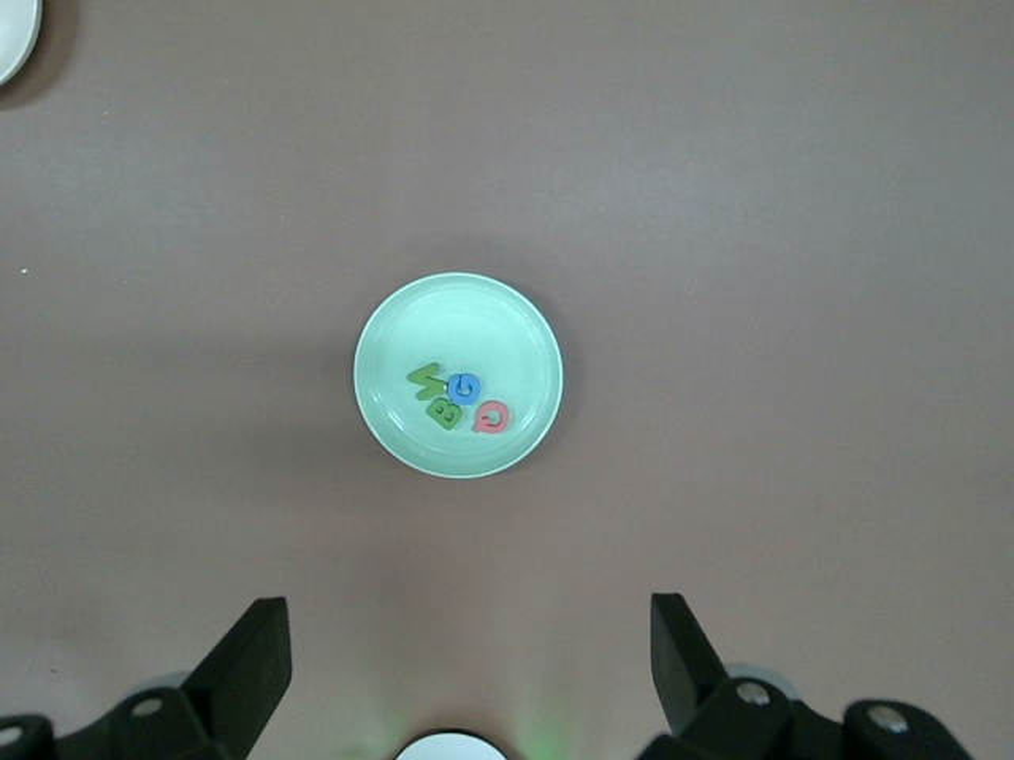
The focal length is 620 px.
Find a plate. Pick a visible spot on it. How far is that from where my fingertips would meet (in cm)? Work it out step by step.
Where the fingertips would meet: pixel (470, 605), depth ~ 16.4 cm
Plate: pixel (460, 364), depth ~ 60.1 cm
Ahead = object depth - fingertip depth = 60.1 - 16.4 = 43.7 cm
Right of the fingertips ~ -3.8 cm
Down from the fingertips ~ -7.7 cm
Distance = sqrt(ahead**2 + right**2 + down**2) = sqrt(43.7**2 + (-3.8)**2 + (-7.7)**2) = 44.5 cm
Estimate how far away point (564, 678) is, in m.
0.669
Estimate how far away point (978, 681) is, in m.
0.651
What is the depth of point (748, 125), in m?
0.553
